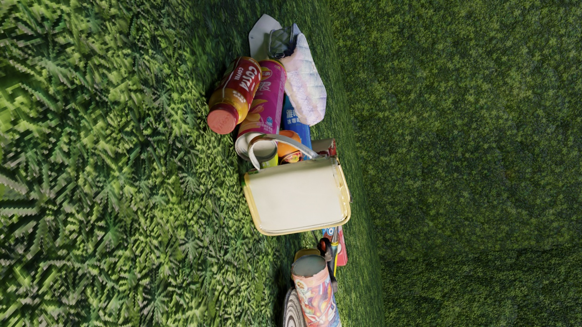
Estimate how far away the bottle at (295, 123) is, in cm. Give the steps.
Endpoints: (282, 108), (311, 148)
Real size ≈ 12.0 cm
Size in the image = √((311 - 282)² + (148 - 108)²) = 49 px
Focal length ≈ 420 px
Distance from the camera = focal length · real size / size in the image = 420 · 12.0 / 49 = 102.9 cm
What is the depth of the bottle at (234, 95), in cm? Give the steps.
Endpoints: (249, 57), (216, 133)
Real size ≈ 12.5 cm
Size in the image = √((249 - 216)² + (133 - 57)²) = 83 px
Distance from the camera = focal length · real size / size in the image = 420 · 12.5 / 83 = 63.3 cm
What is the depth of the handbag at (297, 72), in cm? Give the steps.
Endpoints: (280, 29), (317, 123)
Real size ≈ 21.7 cm
Size in the image = √((317 - 280)² + (123 - 29)²) = 101 px
Distance from the camera = focal length · real size / size in the image = 420 · 21.7 / 101 = 90.2 cm
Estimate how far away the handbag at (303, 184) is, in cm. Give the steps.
Endpoints: (242, 187), (348, 187)
Real size ≈ 17.1 cm
Size in the image = 348 - 242 = 106 px
Distance from the camera = focal length · real size / size in the image = 420 · 17.1 / 106 = 67.8 cm
